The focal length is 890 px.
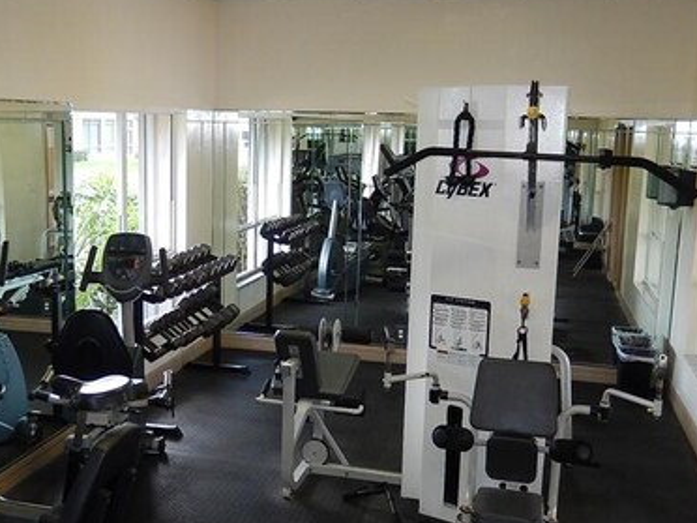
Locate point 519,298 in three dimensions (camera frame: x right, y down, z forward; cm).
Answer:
(77, 17, 409)

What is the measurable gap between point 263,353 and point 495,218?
12.2 feet

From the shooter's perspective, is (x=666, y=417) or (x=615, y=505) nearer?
(x=615, y=505)

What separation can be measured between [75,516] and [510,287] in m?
2.42

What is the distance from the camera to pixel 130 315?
5.00 meters

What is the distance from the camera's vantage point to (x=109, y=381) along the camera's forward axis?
410cm

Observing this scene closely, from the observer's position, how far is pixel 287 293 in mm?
8333

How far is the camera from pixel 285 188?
7993mm

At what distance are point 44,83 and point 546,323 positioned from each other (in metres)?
2.80

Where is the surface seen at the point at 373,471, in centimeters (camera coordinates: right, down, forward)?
(13, 113, 478)

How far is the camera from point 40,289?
4904 millimetres

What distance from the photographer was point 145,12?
18.9ft

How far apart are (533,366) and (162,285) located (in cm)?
226

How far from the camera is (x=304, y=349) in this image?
4.52 metres

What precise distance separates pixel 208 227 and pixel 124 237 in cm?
228

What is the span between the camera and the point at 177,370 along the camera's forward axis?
6.63 meters

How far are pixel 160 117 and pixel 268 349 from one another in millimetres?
2162

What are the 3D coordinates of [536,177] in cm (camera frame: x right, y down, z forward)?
(81, -36, 395)

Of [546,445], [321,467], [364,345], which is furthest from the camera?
[364,345]

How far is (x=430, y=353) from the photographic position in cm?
430

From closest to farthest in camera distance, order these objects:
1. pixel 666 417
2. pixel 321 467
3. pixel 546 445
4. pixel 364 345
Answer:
1. pixel 546 445
2. pixel 321 467
3. pixel 666 417
4. pixel 364 345

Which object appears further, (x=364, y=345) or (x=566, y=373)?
(x=364, y=345)

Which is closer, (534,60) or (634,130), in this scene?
(534,60)
